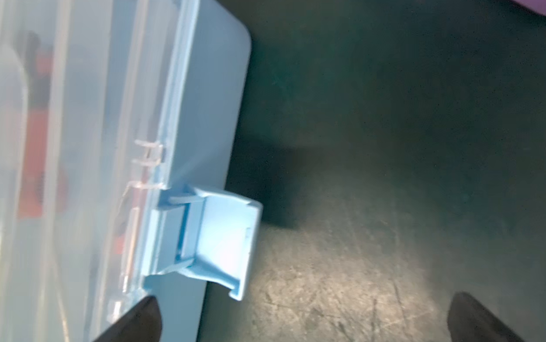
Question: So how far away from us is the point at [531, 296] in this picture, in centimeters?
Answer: 15.0cm

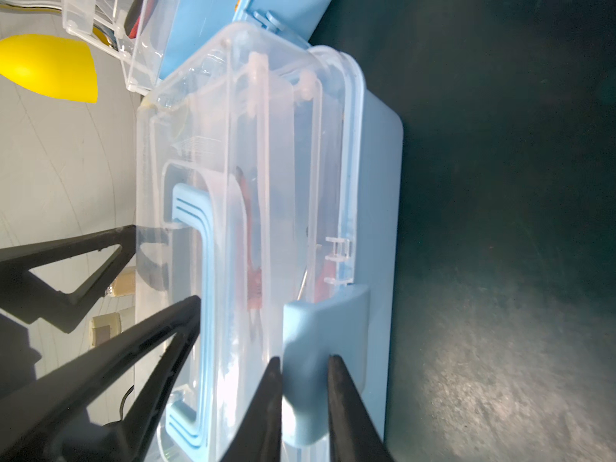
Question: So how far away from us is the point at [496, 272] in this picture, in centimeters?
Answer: 14.9cm

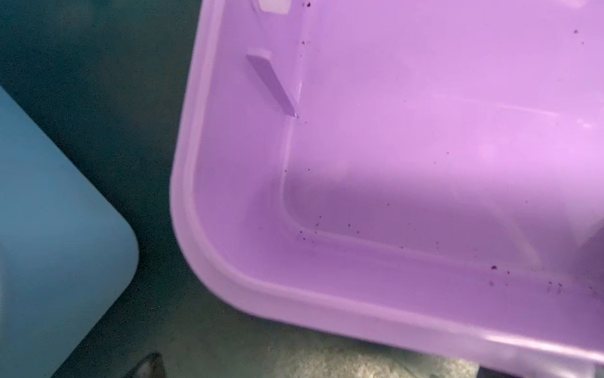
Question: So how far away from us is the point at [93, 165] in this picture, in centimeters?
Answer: 15.4cm

